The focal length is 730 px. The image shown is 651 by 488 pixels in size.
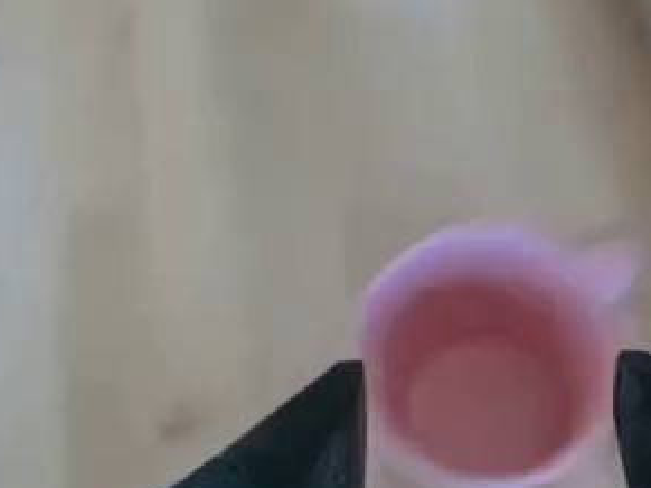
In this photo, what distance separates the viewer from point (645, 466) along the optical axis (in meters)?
0.087

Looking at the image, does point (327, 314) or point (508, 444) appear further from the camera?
point (327, 314)

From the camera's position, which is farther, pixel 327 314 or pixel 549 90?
pixel 549 90

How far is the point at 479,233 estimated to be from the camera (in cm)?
24.6

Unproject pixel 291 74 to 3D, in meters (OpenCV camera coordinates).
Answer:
(-0.017, -0.094, 0.418)

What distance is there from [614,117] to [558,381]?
0.488ft

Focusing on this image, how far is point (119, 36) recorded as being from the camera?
45.3 cm

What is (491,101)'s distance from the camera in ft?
1.266

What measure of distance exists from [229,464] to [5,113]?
0.414 m

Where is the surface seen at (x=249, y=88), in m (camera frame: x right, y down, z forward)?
(-0.040, -0.086, 0.418)

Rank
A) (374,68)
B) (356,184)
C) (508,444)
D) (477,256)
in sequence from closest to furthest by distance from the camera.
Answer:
(477,256) → (508,444) → (356,184) → (374,68)

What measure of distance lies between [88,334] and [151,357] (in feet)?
0.115

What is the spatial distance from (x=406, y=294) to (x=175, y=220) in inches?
6.54

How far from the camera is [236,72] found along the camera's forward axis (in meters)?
0.426

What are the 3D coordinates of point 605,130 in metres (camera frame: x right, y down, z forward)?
(0.144, -0.059, 0.365)

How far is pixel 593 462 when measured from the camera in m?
0.294

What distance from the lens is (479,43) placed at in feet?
1.331

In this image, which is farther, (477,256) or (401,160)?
(401,160)

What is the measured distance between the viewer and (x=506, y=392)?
0.313 metres

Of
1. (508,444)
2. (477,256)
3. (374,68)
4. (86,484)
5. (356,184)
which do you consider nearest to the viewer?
(477,256)

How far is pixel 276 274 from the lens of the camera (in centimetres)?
36.2

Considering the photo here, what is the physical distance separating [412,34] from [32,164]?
8.65 inches

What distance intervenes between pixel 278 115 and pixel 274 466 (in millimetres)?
346
